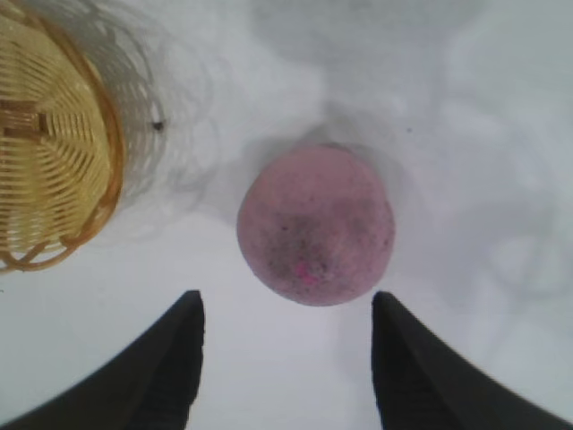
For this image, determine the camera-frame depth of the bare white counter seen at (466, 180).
Around 19.4cm.

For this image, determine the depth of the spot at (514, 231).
Around 19.8cm.

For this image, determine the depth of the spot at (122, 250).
Around 23.7cm.

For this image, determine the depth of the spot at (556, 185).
Around 18.9cm.

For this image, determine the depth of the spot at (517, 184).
Around 19.1cm.

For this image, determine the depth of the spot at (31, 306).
Around 26.1cm.

